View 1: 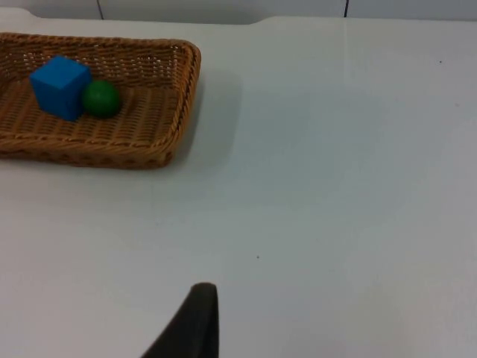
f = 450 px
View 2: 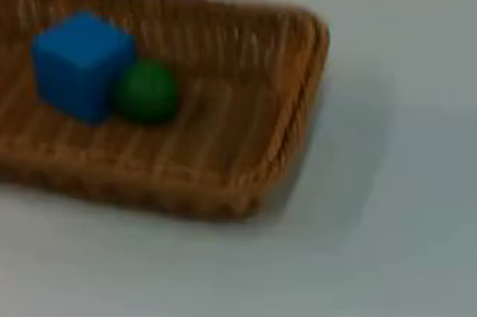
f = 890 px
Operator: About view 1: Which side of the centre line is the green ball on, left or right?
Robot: left
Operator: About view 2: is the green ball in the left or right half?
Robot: left
